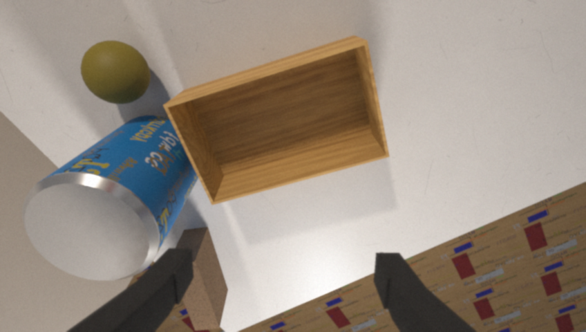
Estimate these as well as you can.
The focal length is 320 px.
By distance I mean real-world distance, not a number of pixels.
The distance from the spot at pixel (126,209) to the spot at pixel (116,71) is 9.5cm.
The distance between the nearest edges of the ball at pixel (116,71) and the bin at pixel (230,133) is 2.0cm.
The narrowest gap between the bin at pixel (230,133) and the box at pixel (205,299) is 5.6cm.
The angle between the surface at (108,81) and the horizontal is 10°.
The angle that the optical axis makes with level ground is 64°.
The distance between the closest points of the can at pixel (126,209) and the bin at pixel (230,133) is 0.6cm.
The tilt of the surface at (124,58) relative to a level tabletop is 56°.
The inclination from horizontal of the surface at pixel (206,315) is 0°.
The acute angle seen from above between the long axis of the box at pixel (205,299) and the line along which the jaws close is 81°.
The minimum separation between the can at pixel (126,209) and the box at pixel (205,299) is 4.1cm.
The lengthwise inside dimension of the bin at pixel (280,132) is 13.2cm.
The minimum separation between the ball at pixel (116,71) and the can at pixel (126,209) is 1.5cm.
